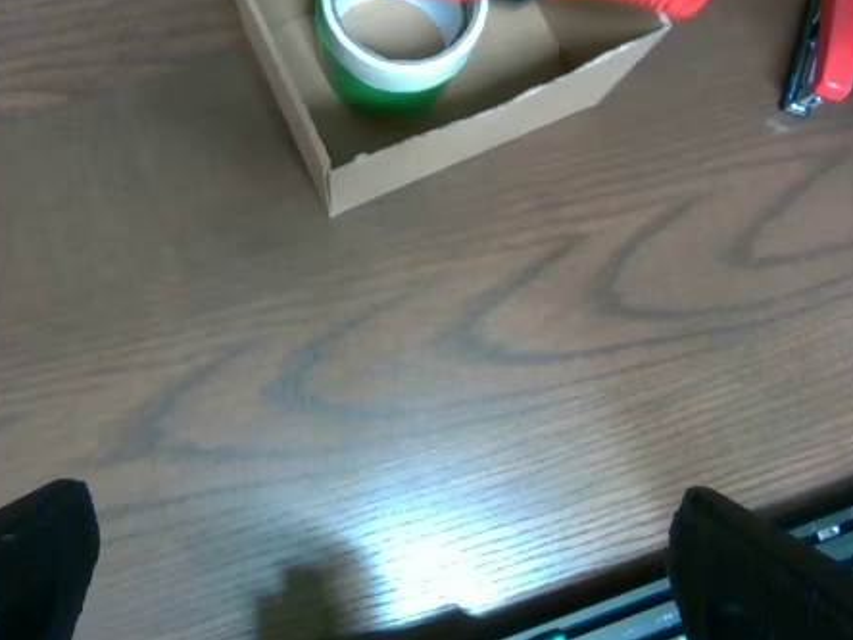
Give the depth of the tape roll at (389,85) relative to the camera. I need it in mm.
337 millimeters
Give the depth of the box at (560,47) relative to the camera. I need it in mm.
411 millimeters
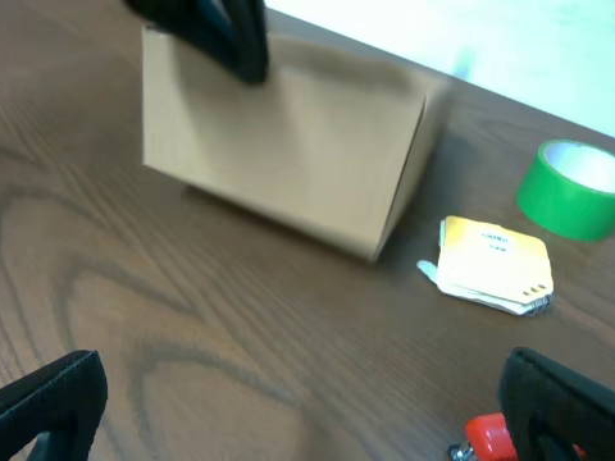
Give the depth of the tape roll relative to the camera. I need it in mm.
335 millimeters
Give the depth of the box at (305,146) relative to the camera. I need it in mm.
264 millimeters
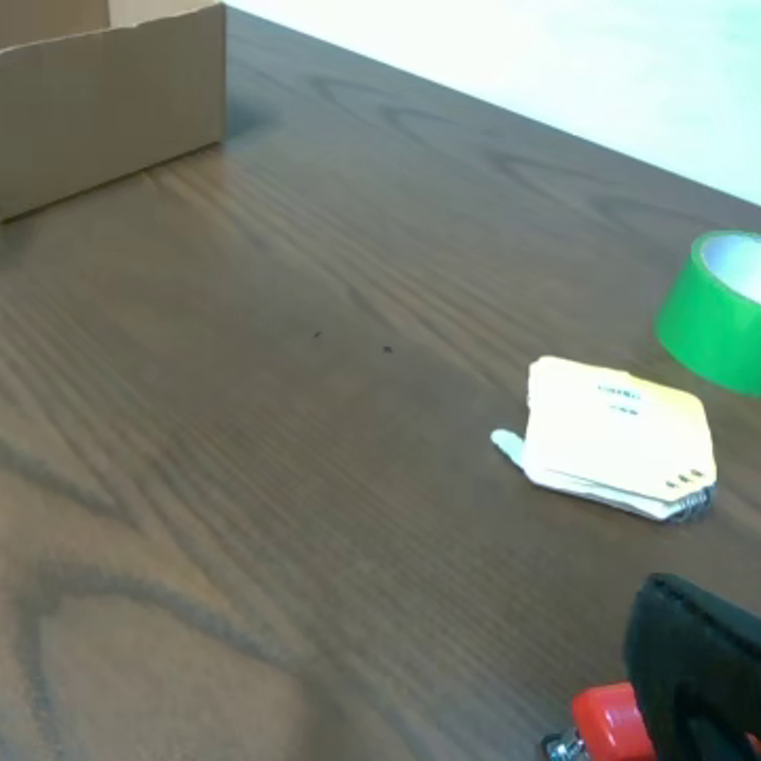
Give the depth of the box at (45,94) relative to the camera. I need it in mm.
396 millimeters
